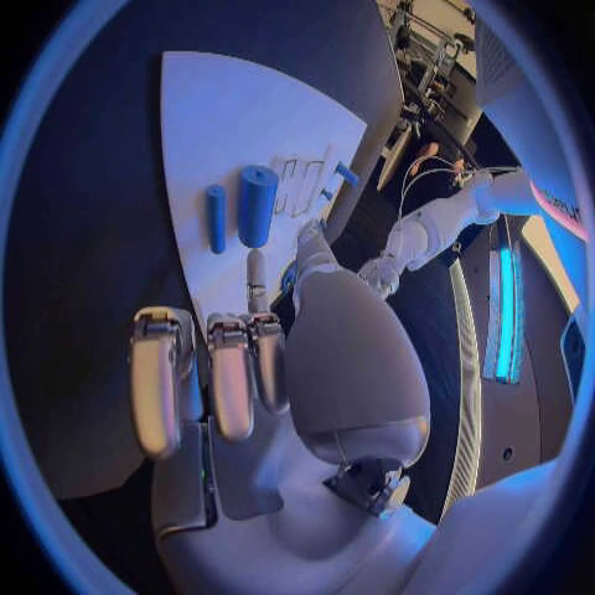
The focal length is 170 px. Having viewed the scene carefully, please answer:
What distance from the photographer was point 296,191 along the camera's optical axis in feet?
0.642

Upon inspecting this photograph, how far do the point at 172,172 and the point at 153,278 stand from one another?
7.2 cm

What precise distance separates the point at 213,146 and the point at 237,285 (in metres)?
0.163

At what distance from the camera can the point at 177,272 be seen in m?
0.134

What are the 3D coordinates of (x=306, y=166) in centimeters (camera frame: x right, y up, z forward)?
(1.6, 12.4, 17.6)

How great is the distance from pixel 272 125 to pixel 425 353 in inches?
65.29

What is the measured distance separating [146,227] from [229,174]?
74 millimetres

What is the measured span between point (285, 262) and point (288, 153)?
21.2cm

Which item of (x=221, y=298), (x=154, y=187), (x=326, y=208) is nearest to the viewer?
(x=154, y=187)

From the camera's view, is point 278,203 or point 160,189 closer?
point 160,189

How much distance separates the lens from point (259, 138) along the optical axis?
4.78 inches

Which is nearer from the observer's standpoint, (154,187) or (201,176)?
(154,187)

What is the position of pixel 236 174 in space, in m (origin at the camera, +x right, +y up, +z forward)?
(-0.050, 0.086, 0.127)

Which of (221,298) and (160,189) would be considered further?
(221,298)

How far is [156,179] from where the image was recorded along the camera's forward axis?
7.6 cm

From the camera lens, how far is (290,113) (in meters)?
0.127

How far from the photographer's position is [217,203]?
0.368ft

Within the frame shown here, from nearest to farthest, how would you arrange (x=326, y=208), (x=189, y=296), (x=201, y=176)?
1. (x=201, y=176)
2. (x=189, y=296)
3. (x=326, y=208)

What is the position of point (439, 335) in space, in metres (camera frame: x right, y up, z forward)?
(1.515, -0.321, 1.324)

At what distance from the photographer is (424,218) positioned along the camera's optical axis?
1.046 ft

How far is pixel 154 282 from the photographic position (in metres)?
0.114

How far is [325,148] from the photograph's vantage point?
21.0cm

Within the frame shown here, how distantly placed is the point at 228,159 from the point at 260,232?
6.2 cm
